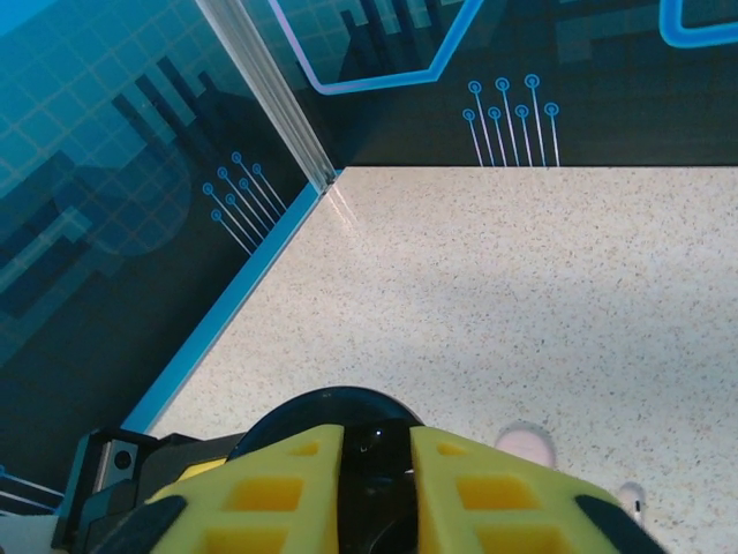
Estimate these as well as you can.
Who's closer to the camera, the point at [509, 239] or the point at [408, 386]?
Answer:
The point at [408, 386] is closer.
Who's closer to the camera, the point at [127, 231] or the point at [566, 417]?
Answer:
The point at [566, 417] is closer.
Who's closer to the camera, the point at [406, 476] or the point at [185, 155]?
Answer:
The point at [406, 476] is closer.
I'd like the distance from the camera to the point at [487, 387]. Answer in cm.
Answer:
That's 44.7 cm.
How far does the point at [127, 231] sit from the point at [185, 155] in cm?
Answer:
Around 14.0 cm.
